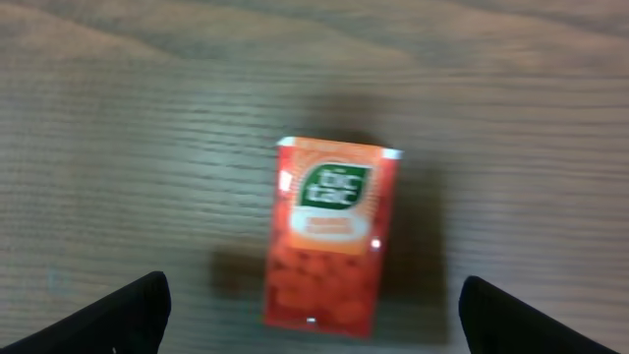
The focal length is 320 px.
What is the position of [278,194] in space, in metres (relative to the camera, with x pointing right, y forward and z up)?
(-0.009, 0.098, -0.005)

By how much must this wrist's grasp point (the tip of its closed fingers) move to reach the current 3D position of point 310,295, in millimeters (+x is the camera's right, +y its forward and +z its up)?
(1, 4, -1)

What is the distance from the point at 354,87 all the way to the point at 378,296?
0.08 meters

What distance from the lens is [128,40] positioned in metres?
0.11

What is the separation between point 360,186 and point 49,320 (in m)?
0.13

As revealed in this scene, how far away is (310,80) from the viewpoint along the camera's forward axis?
0.11 meters

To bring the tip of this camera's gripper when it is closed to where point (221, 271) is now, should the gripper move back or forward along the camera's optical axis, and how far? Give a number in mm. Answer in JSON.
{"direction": "forward", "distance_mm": 21}

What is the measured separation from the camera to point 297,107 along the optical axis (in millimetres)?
113

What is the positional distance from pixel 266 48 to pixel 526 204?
10.7 centimetres

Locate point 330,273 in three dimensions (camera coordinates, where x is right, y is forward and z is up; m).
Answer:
(0.007, 0.099, -0.030)

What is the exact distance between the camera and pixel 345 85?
11.2 cm

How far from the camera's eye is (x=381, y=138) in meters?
0.11

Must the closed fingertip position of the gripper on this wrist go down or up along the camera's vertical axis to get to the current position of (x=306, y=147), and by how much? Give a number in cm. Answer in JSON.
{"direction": "up", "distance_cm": 4.5}

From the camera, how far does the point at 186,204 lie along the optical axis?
116 millimetres

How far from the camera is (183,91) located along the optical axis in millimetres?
114

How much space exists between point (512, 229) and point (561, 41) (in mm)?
67

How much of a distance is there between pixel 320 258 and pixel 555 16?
11.4 centimetres

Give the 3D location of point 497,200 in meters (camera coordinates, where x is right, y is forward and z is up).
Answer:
(0.067, 0.112, -0.008)

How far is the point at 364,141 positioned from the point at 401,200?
0.082 ft

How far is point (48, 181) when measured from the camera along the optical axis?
11.8cm

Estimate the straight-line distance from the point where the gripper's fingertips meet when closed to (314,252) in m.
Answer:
0.01

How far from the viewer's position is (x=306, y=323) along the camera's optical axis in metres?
0.10
